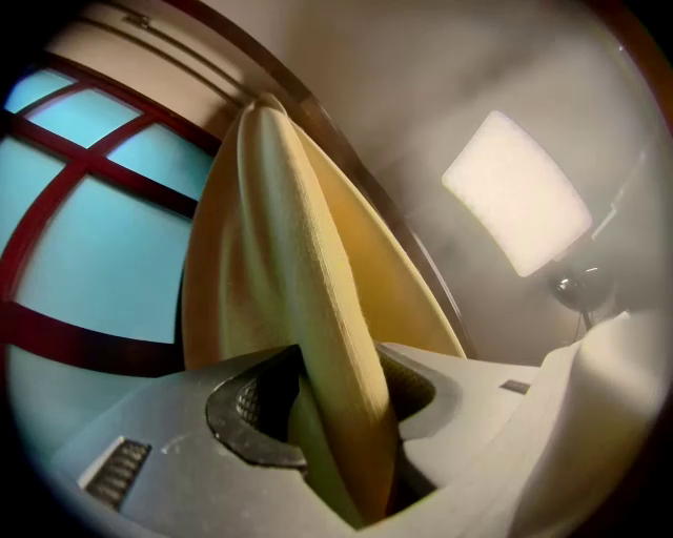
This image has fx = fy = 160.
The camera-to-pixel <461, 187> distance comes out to 0.381 m.
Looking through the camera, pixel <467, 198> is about 0.379 m away.
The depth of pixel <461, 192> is 0.389 m.
